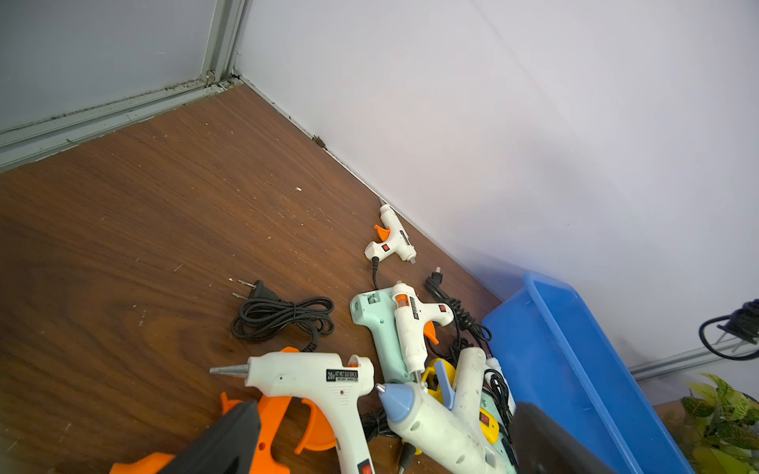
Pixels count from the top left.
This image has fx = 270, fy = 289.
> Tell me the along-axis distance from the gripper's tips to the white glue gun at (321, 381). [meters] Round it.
0.08 meters
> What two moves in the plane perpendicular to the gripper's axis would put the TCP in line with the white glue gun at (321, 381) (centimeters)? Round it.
left: 5 centimeters; down: 9 centimeters
